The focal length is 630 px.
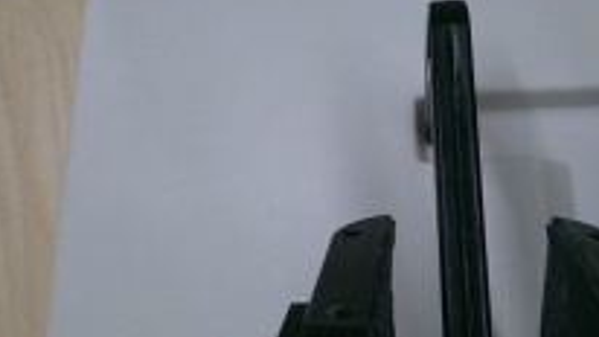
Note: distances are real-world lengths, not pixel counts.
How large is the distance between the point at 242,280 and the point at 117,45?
67 mm

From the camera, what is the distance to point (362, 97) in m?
0.148

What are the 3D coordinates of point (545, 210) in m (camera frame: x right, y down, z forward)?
(0.055, 0.009, 0.135)

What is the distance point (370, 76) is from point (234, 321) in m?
0.063

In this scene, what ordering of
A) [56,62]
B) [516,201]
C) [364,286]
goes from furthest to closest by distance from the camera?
1. [56,62]
2. [516,201]
3. [364,286]

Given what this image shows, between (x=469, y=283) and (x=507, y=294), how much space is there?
5.2 centimetres

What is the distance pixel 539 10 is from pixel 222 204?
0.087 m

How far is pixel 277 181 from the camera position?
146mm

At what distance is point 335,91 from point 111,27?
58 millimetres

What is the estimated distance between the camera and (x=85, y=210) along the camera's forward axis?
0.152 metres

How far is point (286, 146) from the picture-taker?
14.8 centimetres

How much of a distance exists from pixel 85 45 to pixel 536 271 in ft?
0.393

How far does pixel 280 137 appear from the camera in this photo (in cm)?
14.9

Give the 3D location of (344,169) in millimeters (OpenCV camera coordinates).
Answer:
(10, 0, 144)

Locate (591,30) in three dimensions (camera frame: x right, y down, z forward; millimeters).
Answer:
(69, -33, 144)

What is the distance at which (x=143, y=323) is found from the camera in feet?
0.464

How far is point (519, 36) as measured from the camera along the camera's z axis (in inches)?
5.76

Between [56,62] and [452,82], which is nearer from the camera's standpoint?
[452,82]

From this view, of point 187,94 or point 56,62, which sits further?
point 56,62

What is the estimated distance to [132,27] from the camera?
0.165 metres

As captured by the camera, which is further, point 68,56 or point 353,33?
point 68,56

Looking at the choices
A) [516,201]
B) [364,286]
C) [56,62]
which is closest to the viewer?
[364,286]

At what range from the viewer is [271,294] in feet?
0.453
